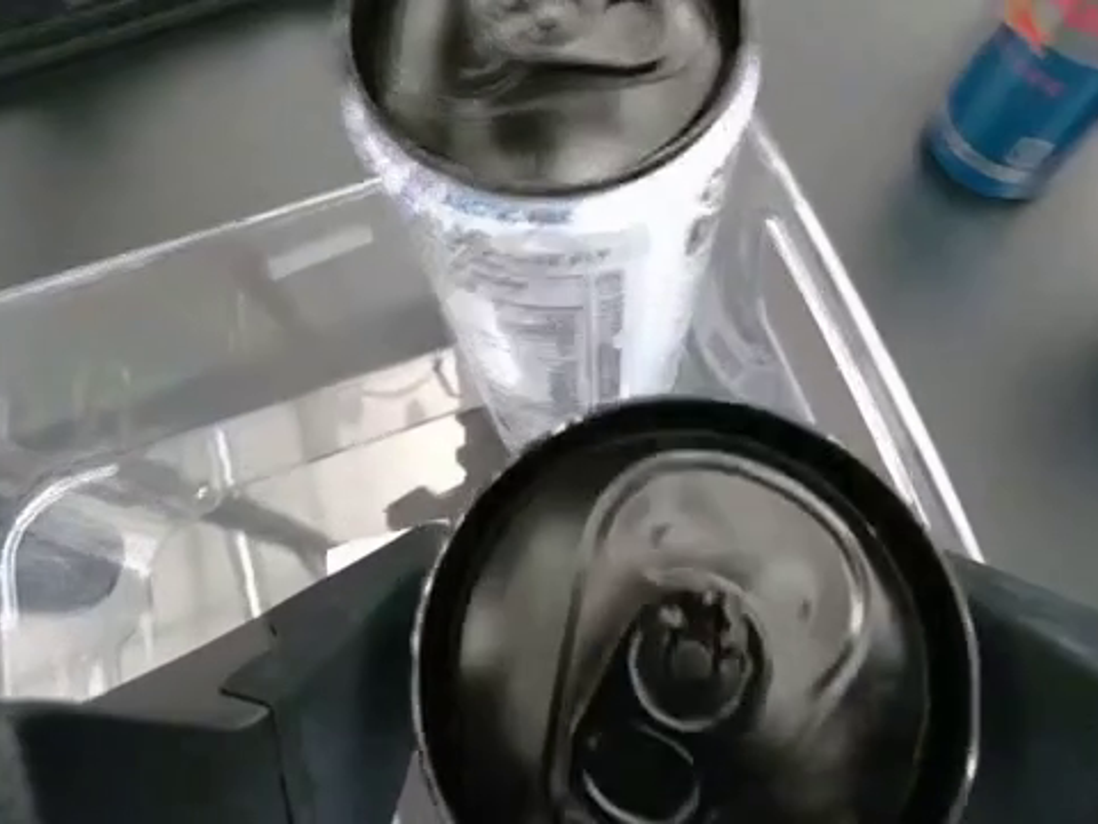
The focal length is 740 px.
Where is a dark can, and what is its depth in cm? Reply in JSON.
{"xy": [698, 637], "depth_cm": 7.6}
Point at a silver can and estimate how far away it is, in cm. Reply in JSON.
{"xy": [550, 113], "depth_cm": 9.3}
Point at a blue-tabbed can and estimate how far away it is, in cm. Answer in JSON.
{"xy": [1073, 53], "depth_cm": 20.2}
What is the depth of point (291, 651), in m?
0.07
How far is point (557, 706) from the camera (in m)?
0.08
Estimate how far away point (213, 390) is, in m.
0.25
